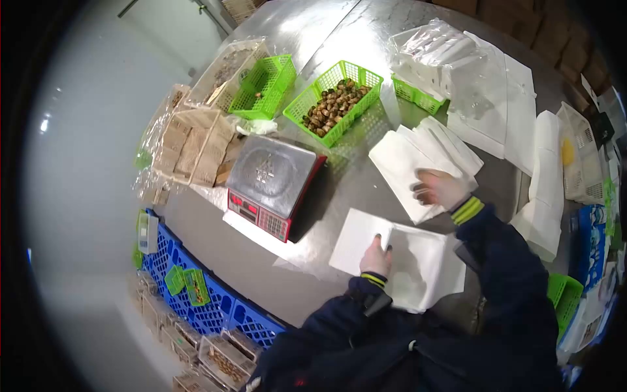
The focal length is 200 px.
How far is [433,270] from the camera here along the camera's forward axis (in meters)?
0.467

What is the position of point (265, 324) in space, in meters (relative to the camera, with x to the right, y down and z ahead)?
(-0.480, 0.982, 1.258)

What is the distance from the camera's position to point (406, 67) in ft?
1.997

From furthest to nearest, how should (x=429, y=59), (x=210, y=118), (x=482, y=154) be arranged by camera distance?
1. (x=210, y=118)
2. (x=482, y=154)
3. (x=429, y=59)

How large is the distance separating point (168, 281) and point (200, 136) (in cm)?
152.0

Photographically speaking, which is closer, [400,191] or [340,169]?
[400,191]

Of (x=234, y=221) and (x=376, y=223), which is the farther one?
(x=234, y=221)

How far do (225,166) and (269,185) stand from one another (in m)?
0.361

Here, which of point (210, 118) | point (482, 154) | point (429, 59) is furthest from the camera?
point (210, 118)

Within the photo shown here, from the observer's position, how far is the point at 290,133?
2.503 ft

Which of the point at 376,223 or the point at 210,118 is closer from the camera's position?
the point at 376,223

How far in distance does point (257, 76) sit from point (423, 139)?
83.7cm

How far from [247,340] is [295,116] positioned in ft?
4.987

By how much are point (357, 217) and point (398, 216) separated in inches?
5.31

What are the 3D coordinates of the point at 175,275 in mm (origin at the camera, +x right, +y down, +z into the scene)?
(-1458, 753, 1386)

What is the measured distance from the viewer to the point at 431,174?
39.4cm

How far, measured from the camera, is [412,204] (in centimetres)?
58.8

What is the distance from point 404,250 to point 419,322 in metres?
0.210

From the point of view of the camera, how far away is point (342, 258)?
0.605m

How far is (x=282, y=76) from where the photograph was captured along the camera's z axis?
0.773m

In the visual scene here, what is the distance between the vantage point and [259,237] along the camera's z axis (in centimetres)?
71.3

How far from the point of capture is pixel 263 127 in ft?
2.539

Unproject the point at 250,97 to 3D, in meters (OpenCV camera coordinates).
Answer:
(-0.383, -0.485, 0.850)
